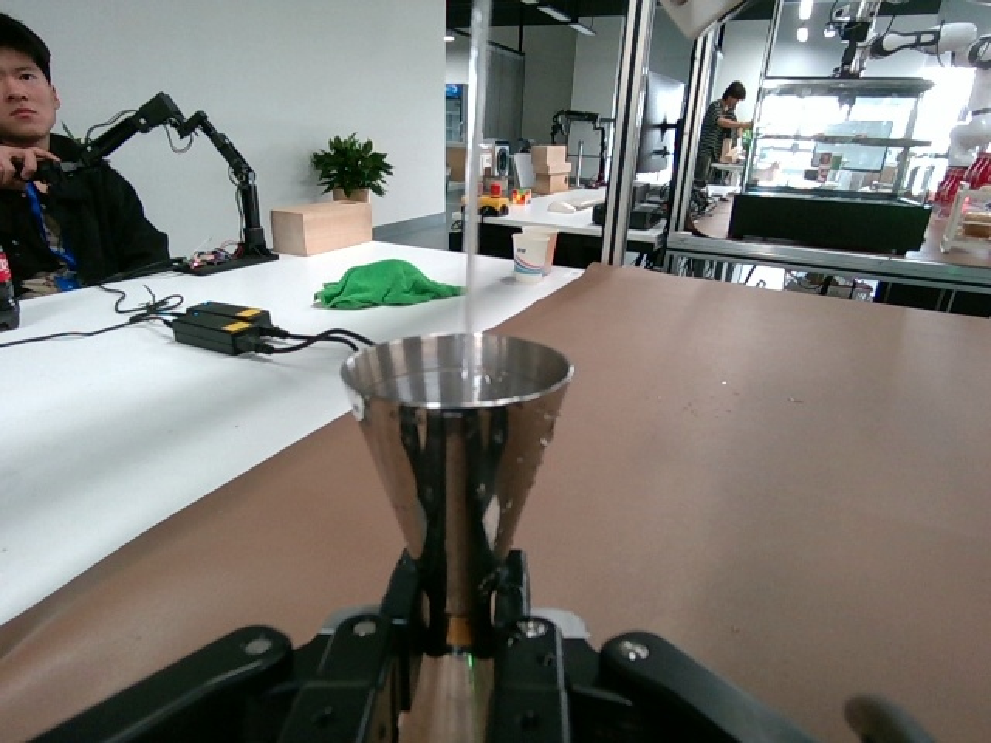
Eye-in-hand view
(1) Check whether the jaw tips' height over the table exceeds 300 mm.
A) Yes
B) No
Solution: B)
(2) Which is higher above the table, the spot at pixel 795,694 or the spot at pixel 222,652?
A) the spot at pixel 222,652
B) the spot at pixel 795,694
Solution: A)
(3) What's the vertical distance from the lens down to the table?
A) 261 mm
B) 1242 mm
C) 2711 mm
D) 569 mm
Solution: A)
